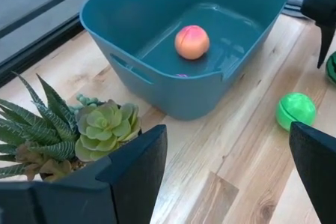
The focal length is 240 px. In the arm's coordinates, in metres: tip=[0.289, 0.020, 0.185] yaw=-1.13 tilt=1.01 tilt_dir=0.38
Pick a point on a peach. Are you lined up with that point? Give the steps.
Peach: pixel (191, 41)
Where the gripper would land, going straight down: (198, 218)
Offset right in the picture ≈ -0.019 m
Offset up in the picture ≈ 0.231 m
Picture right, in the arm's axes = (cos(yaw), sin(yaw)) = (cos(-1.13), sin(-1.13)) = (0.427, -0.904)
Picture up, in the arm's axes = (-sin(yaw), cos(yaw)) = (0.904, 0.427)
Move = offset right × picture right + offset up × picture up = -0.019 × (0.427, -0.904) + 0.231 × (0.904, 0.427) = (0.201, 0.116) m
New position = tip + move = (0.289, 0.020) + (0.201, 0.116) = (0.490, 0.136) m
Distance to move = √(0.201² + 0.116²) = 0.232 m
Lined up (within 0.02 m)? 0.232 ≥ 0.02, so no
